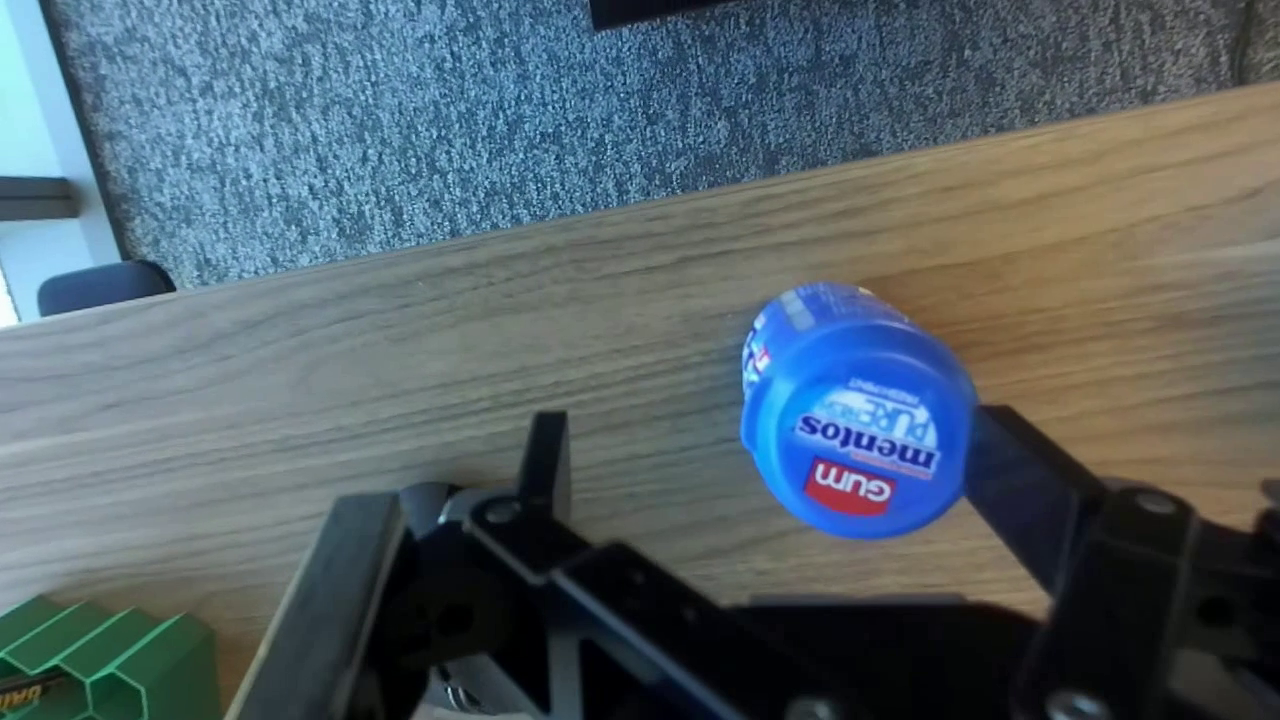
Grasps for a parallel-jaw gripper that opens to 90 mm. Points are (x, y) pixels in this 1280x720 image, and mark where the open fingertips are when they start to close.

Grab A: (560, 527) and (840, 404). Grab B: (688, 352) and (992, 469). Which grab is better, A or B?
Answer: B

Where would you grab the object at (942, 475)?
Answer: [[716, 451], [991, 341]]

